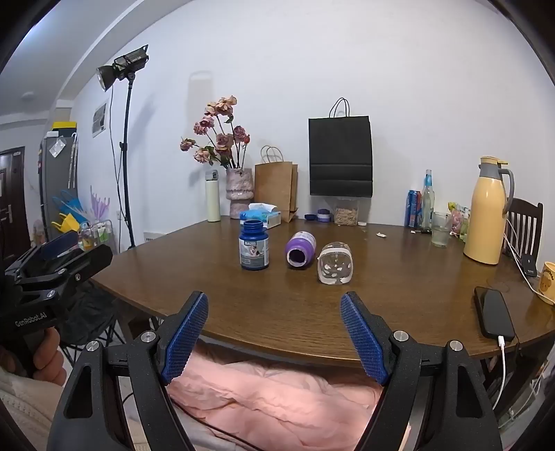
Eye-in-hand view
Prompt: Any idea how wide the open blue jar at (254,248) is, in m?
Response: That'd be about 0.061 meters.

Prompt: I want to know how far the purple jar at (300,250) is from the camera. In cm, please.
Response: Looks like 42.9 centimeters.

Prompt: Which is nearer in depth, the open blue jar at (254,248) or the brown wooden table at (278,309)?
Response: The brown wooden table is the nearer one.

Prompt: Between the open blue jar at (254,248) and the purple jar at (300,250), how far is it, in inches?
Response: Best guess: 3.7 inches.

